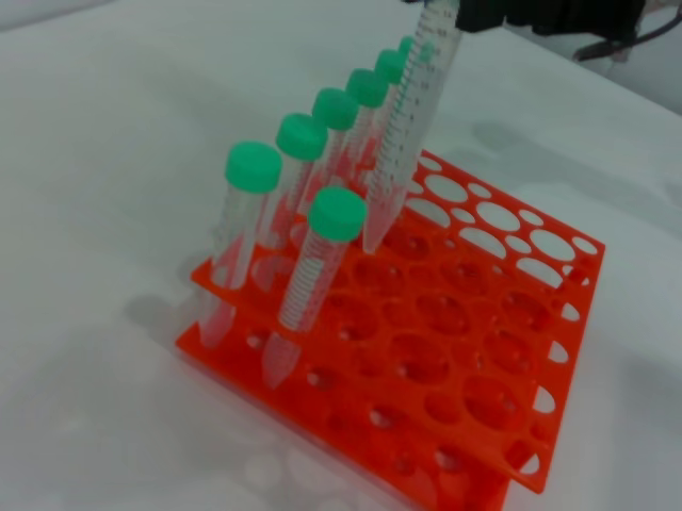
Which is nearest the camera out of the rack at (485, 367) and the spot at (313, 243)? -> Pretty sure it's the spot at (313, 243).
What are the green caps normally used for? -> Sealing the tubes
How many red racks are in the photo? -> There is one red rack.
Straight-line distance, the rack at (485, 367) to the spot at (484, 38)? I need it in inches. -> It's about 24.1 inches.
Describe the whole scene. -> A red rack with many round holes sits on a white surface. Clear plastic tubes with green caps stand along one side of it, and another clear tube with printed markings is held at an angle above the rack. Part of a dark gripper is visible at the top edge.
